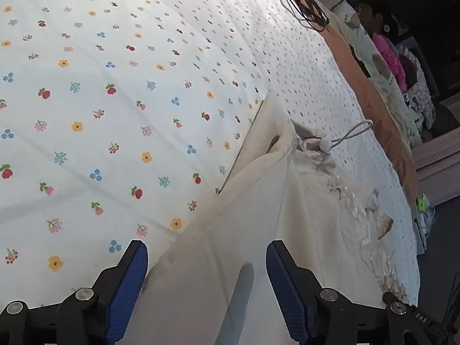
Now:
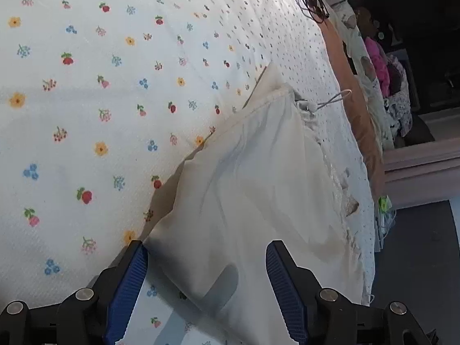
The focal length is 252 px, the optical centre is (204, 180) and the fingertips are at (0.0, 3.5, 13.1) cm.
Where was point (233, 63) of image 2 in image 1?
[215, 112]
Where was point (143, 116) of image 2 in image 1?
[100, 214]
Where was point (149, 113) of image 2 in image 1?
[106, 208]
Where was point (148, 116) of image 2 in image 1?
[106, 212]
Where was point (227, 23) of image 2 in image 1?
[207, 62]
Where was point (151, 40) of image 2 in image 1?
[104, 116]
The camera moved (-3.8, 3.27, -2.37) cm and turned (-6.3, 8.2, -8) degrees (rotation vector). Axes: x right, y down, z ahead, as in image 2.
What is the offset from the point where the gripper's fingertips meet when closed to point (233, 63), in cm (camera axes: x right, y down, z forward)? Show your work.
Same point in image 1: (215, 112)
Lens distortion: noticeable, but triangulation still works here
With the camera's turn undone = (215, 112) rotated by (6.3, -8.2, 8) degrees = (190, 81)
Shift in x = 190 - 233 = -43 px
Pixels from centre = 190 - 204 = -14 px
Depth = (focal length × move right - pixels from centre × move ahead) / shift = (252 × (-3.8) - (-14) × (-2.37)) / (-43) = (-957.6 - 33.18) / (-43) = -990.78 / (-43) = 23.0 cm
Right of the camera ≈ 2.9 cm
Down from the camera ≈ -11.6 cm
From the fingertips = (right, down, depth) - fingertips = (2.9, -11.6, 23.0) - (0.0, 3.5, 13.1) = (2.9, -15.1, 9.9) cm
Would the fingertips close on that exact spot? no
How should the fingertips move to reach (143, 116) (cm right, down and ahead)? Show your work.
Same point in image 1: (100, 214)
Lens distortion: small
With the camera's turn undone = (100, 214) rotated by (6.3, -8.2, 8) degrees = (54, 169)
Shift in x = 54 - 143 = -89 px
Pixels from centre = 54 - 204 = -150 px
Depth = (focal length × move right - pixels from centre × move ahead) / shift = (252 × (-3.8) - (-150) × (-2.37)) / (-89) = (-957.6 - 355.5) / (-89) = -1313.1 / (-89) = 14.8 cm
Right of the camera ≈ -3.7 cm
Down from the camera ≈ -3.9 cm
From the fingertips = (right, down, depth) - fingertips = (-3.7, -3.9, 14.8) - (0.0, 3.5, 13.1) = (-3.7, -7.4, 1.7) cm
Would the fingertips close on that exact spot? no
